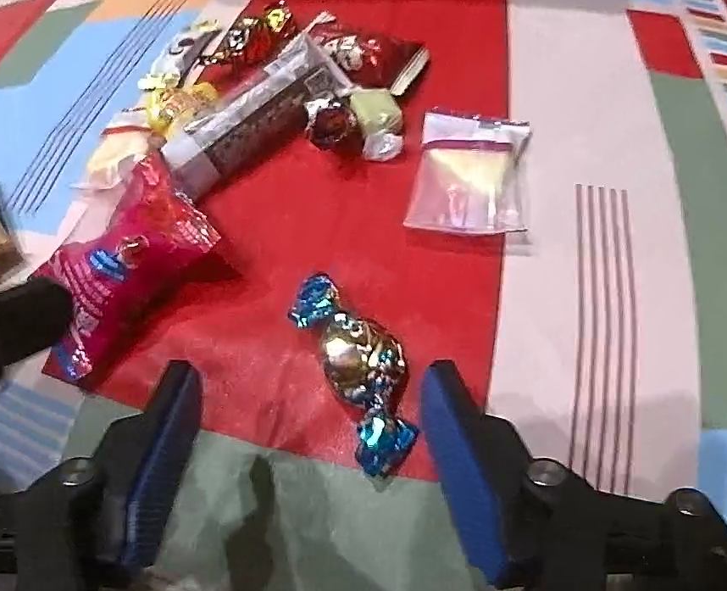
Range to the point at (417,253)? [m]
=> 0.18 m
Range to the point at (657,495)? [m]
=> 0.13 m
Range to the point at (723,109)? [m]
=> 0.20 m
